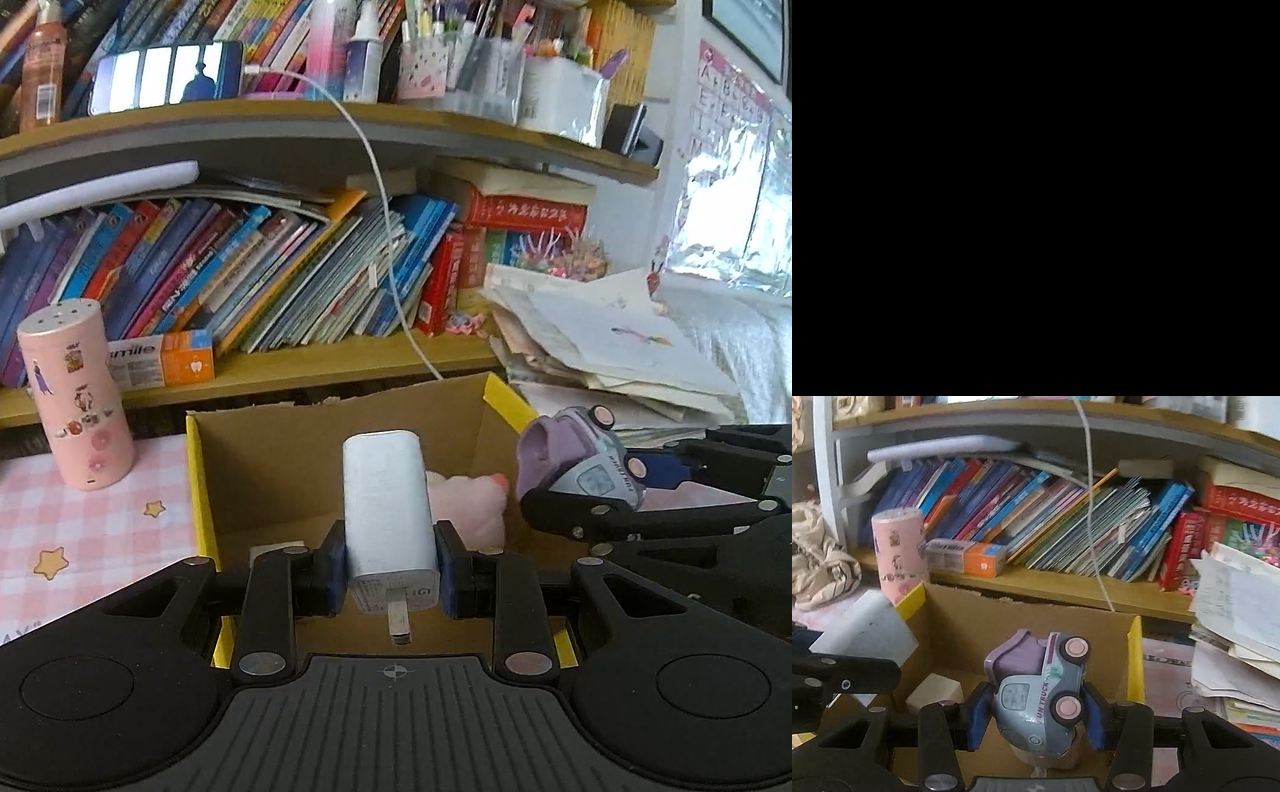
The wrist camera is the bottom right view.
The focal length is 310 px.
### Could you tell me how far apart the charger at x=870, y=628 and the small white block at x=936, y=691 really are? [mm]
190

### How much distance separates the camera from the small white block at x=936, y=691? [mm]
316

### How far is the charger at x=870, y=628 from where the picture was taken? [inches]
5.8

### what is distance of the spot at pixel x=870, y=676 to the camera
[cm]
13.2

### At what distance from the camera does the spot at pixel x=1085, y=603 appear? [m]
0.498

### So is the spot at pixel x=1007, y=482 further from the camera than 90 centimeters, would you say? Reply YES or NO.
NO

